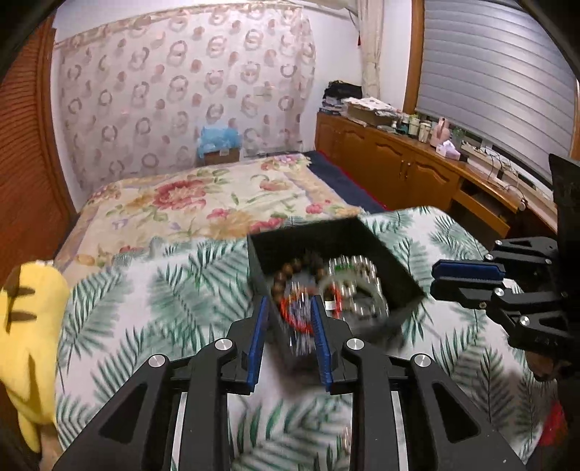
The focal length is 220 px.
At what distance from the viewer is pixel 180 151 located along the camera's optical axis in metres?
1.633

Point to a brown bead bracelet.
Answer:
[290, 272]

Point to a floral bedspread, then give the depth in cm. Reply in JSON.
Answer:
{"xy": [203, 206], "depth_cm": 86.8}

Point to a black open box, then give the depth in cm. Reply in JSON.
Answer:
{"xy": [386, 275], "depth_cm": 21.3}

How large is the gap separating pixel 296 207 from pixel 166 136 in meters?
1.435

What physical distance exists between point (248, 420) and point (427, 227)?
389 mm

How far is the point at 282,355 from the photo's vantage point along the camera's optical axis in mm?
165

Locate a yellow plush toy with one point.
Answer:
[25,333]

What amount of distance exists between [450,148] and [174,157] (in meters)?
2.090

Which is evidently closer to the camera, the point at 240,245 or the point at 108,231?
the point at 240,245

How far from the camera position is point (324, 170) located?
121.7cm

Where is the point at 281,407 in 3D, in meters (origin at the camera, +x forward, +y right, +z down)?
(0.143, -0.007, 0.126)

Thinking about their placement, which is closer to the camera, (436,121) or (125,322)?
(125,322)

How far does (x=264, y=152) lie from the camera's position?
1.958 metres

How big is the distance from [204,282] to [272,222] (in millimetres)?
575

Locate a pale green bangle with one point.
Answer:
[362, 286]

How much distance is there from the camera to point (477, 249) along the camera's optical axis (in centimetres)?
31.1

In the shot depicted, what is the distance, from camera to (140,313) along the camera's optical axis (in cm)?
19.1

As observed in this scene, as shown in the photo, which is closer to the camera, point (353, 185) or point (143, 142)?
point (353, 185)

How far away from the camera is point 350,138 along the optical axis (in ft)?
5.440

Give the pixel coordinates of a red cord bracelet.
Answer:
(290, 319)

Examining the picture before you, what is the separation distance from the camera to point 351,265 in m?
0.243

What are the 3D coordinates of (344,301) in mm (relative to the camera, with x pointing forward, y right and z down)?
(201, 51, 52)
